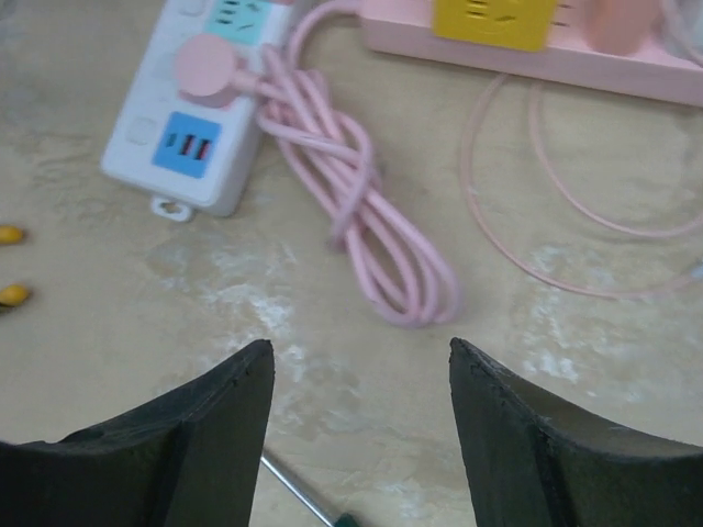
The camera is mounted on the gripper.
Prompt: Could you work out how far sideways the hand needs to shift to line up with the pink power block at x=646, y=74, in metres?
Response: Maybe 0.146 metres right.

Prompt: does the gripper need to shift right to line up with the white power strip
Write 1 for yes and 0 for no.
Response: 0

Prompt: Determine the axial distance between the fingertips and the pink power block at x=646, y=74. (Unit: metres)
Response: Something like 0.156 metres.

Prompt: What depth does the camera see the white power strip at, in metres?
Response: I'd say 0.274 metres.

